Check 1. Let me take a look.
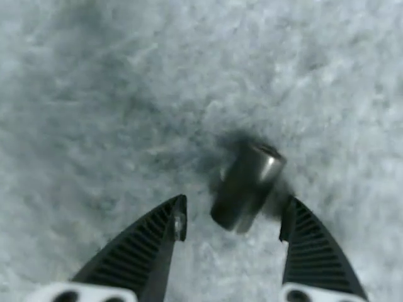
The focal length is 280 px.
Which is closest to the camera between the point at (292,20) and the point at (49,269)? The point at (292,20) is nearer.
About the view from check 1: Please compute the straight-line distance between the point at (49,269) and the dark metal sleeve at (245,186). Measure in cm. About 11.4 centimetres.
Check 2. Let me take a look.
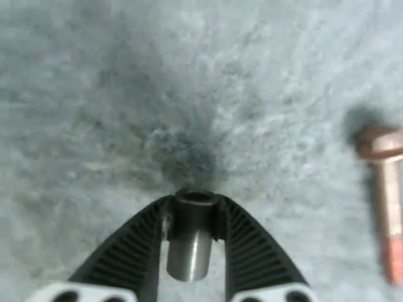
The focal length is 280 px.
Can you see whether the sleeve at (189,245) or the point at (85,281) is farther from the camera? the sleeve at (189,245)
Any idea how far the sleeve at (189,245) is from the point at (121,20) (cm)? About 9.8 centimetres apart.
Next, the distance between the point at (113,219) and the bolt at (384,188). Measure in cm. That's roughly 12.5 centimetres.
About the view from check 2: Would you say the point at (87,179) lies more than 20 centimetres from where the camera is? No.
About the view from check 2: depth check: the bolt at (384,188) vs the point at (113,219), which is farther Probably the point at (113,219).
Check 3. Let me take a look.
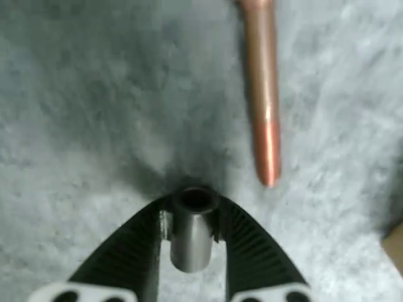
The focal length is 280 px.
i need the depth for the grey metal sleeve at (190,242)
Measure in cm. Approximately 10.7 centimetres.
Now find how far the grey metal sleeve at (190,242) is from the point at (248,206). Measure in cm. That's roughly 3.0 centimetres.
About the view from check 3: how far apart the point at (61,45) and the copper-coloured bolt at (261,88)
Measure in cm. Estimated: 6.9 centimetres.
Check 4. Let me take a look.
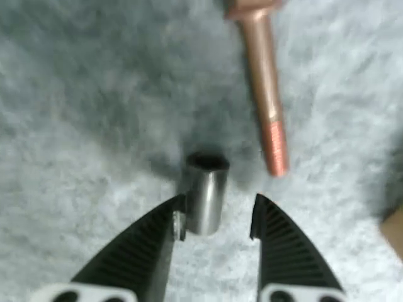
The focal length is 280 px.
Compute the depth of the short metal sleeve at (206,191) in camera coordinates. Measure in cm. Somewhere near 11.3 centimetres.
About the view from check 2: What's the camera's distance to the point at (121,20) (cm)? 12.1 centimetres or so.
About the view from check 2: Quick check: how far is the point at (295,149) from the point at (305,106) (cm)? Around 1.9 centimetres, point to point.
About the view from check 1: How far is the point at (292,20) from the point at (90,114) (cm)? My estimate is 9.4 centimetres.
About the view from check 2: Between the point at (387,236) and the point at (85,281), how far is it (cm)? Best guess: 12.2 centimetres.
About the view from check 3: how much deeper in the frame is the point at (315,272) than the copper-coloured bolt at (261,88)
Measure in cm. The gap is 4.3 centimetres.
